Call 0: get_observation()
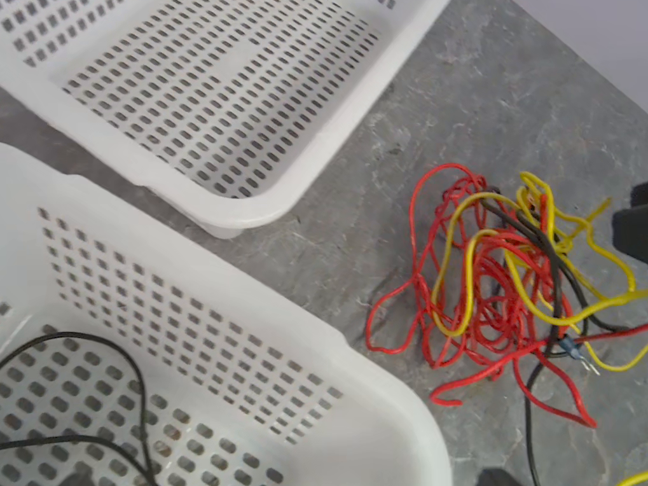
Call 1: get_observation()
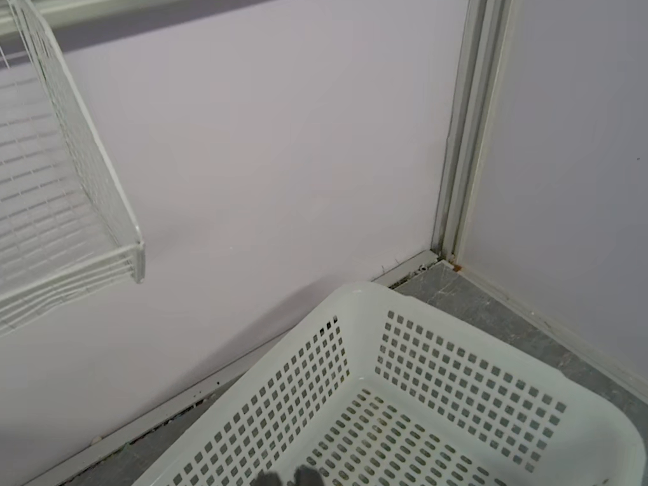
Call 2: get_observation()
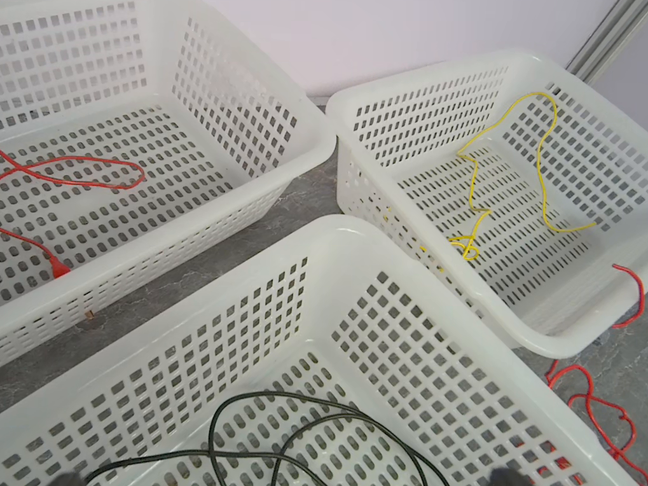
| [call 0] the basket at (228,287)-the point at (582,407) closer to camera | the basket at (228,287) |
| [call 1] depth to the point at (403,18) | 461 millimeters |
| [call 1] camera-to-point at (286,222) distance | 491 millimeters |
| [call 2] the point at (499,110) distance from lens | 582 millimeters |
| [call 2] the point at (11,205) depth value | 336 millimeters |
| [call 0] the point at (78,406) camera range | 230 millimeters |
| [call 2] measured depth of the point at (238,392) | 306 millimeters |
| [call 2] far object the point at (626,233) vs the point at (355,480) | the point at (626,233) |
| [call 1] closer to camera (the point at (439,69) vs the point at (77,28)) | the point at (77,28) |
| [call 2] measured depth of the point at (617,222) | 526 millimeters |
